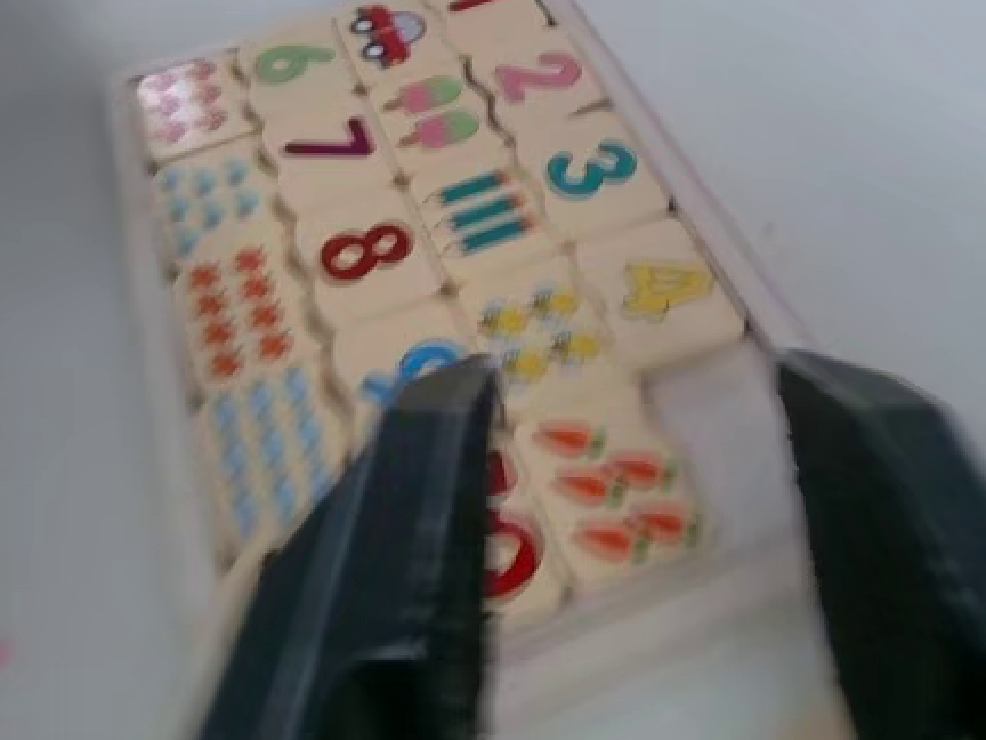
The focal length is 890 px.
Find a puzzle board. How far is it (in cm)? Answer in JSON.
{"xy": [380, 188], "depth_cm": 21.2}
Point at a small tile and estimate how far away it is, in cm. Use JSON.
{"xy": [364, 250], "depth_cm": 20.0}
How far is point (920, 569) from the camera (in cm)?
6.5
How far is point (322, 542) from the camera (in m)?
0.07
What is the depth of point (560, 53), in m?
0.23
